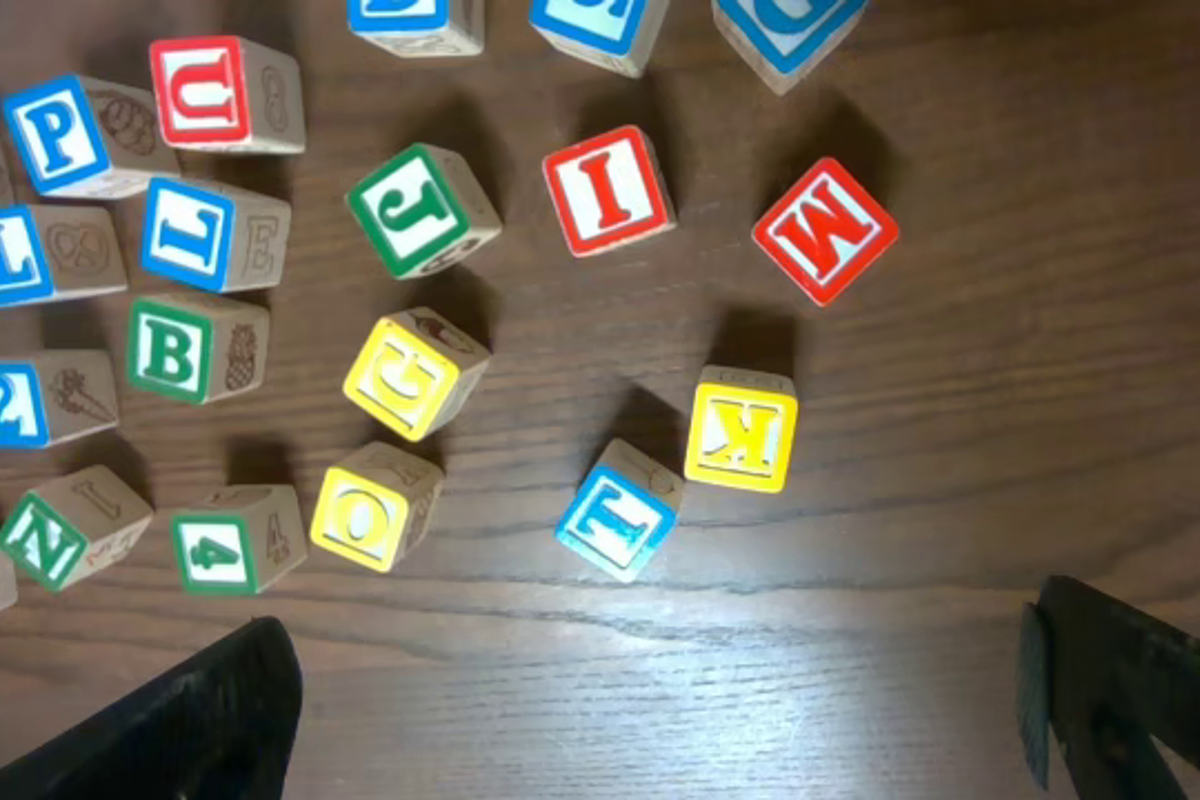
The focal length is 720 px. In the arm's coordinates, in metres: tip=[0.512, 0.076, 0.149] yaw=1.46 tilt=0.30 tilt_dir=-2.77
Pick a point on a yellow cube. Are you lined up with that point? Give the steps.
Yellow cube: at (745, 401)
Where the gripper would land: (702, 445)
Gap right in the image ~ 0.012 m
Gap up in the image ~ 0.014 m
Image right, in the arm's axes = (cos(yaw), sin(yaw)) = (cos(1.46), sin(1.46)) = (0.111, 0.994)
Image up, in the arm's axes = (-sin(yaw), cos(yaw)) = (-0.994, 0.111)
Move = gap right * image right + gap up * image up = 0.012 * (0.111, 0.994) + 0.014 * (-0.994, 0.111) = (-0.013, 0.013) m
New position = tip + move = (0.512, 0.076) + (-0.013, 0.013) = (0.499, 0.089) m
Distance to move = sqrt((-0.013)**2 + 0.013**2) = 0.018 m
Lined up (within 0.02 m)? 0.018 < 0.02, so yes
